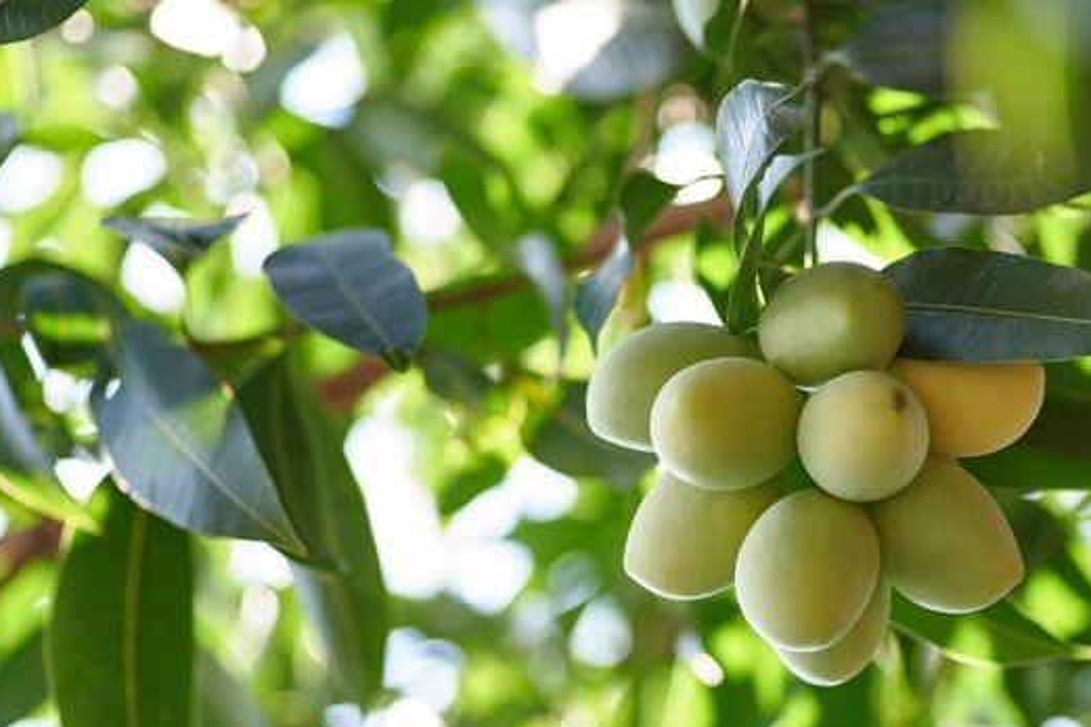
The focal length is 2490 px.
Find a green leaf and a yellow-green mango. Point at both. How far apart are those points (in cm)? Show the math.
Green leaf: at (128, 684), depth ≈ 86.4 cm
Yellow-green mango: at (648, 376), depth ≈ 69.5 cm
Gap across the image ≈ 20.6 cm
Depth gap = 86.4 - 69.5 = 16.9 cm
Distance = √(gap across the image² + depth gap²) = √(20.6² + 16.9²) = 26.6 cm
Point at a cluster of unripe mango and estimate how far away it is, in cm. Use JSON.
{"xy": [838, 447], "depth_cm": 64.9}
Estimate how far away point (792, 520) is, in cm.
66.4
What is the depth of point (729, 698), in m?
1.02
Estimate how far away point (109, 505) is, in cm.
88.4
